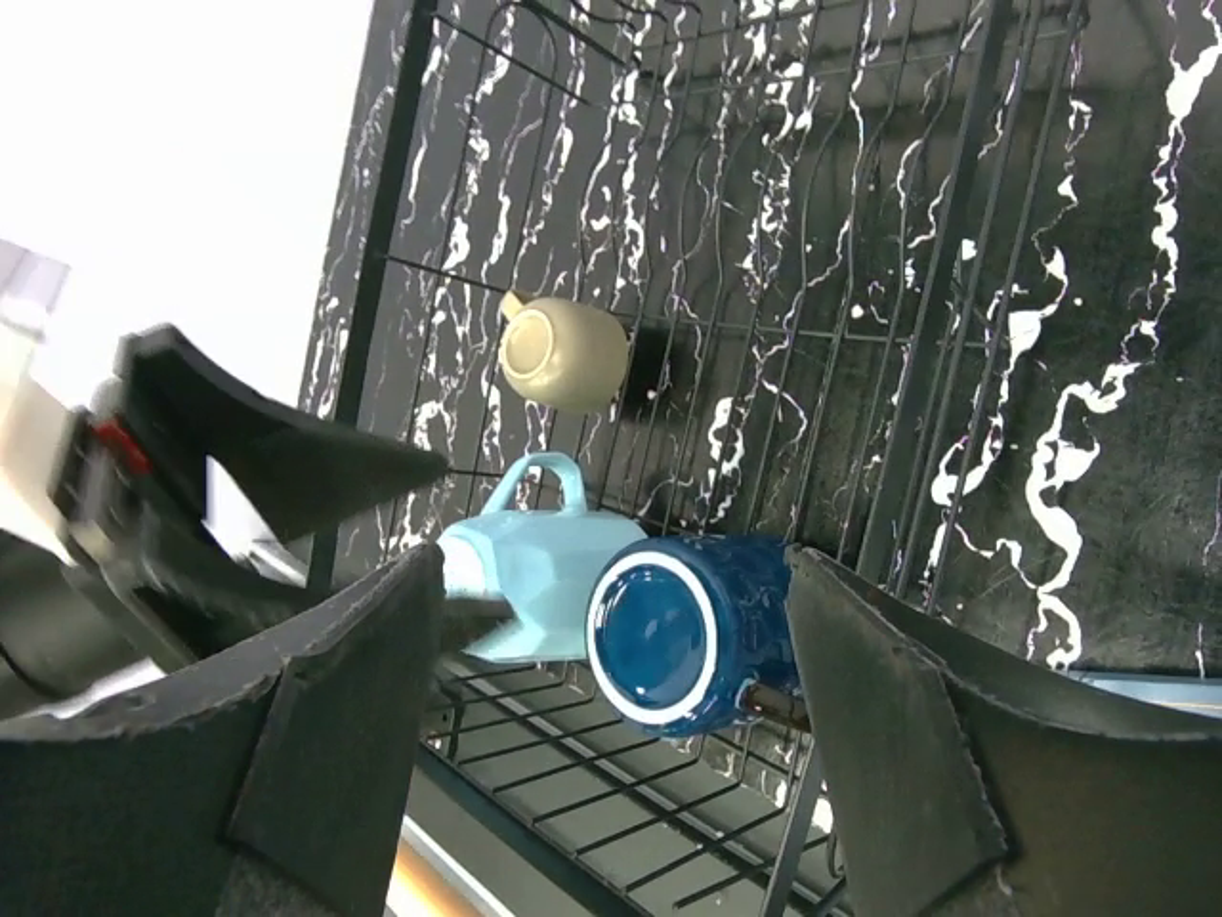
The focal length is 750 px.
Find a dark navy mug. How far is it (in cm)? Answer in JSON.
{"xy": [690, 648], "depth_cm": 29.9}
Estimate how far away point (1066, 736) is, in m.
0.057
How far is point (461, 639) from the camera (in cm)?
24.2
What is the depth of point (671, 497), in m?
0.446
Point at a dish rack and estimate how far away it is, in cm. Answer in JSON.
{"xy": [770, 180], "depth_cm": 42.1}
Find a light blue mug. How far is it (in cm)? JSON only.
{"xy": [531, 558], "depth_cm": 35.4}
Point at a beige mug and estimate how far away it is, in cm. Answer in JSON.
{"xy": [562, 354], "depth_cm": 41.2}
